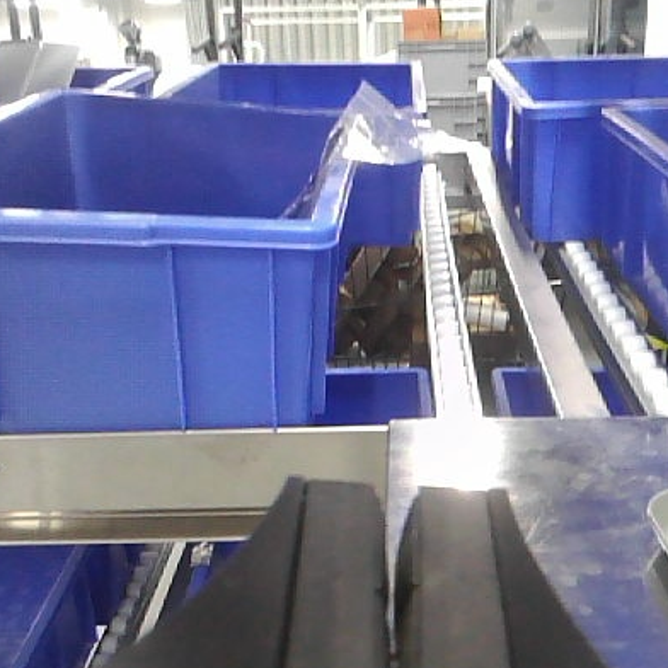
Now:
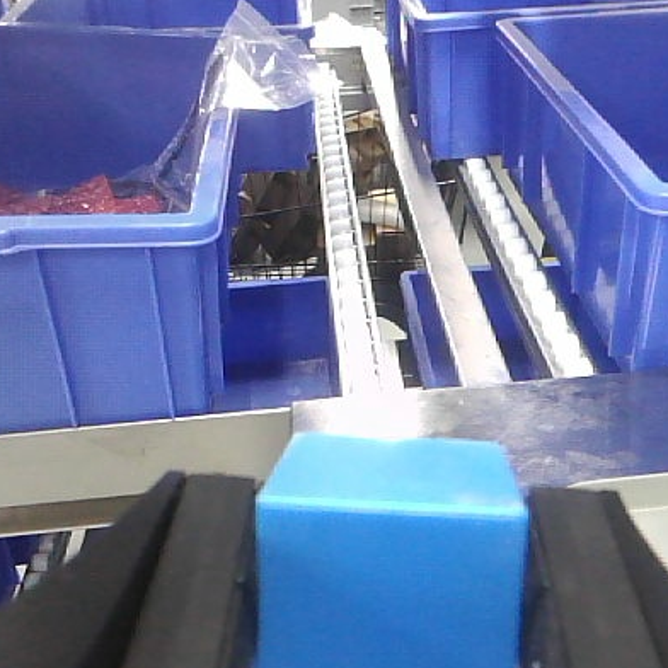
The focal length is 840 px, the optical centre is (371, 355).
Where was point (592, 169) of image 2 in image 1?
out of view
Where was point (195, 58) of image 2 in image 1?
[317, 135]
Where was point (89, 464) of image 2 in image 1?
[191, 468]
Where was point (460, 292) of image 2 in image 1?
[560, 342]
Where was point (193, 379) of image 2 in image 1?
[297, 389]
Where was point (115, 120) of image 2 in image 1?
[239, 187]
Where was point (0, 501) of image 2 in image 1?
[104, 503]
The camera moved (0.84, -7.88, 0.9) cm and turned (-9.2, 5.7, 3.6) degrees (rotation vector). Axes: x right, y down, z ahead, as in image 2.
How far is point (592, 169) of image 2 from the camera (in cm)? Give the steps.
Match in image 1: out of view, so can't triangulate
Estimated depth ≈ 62.3 cm
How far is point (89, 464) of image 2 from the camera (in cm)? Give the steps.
Match in image 1: (191, 468)
Lens distortion: small
Corrected for the turn = (191, 468) rotated by (9.2, -5.7, -3.6) degrees = (107, 348)
Disparity in y = 348 - 464 = -116 px
Pixels from centre = 348 - 355 = -7 px
Depth = (focal length * move down - pixels from centre * move ahead) / disparity = (840 * (-7.88) - (-7) * 0.9) / (-116) = (-6619.2 - (-6.3)) / (-116) = -6612.9 / (-116) = 57.0 cm
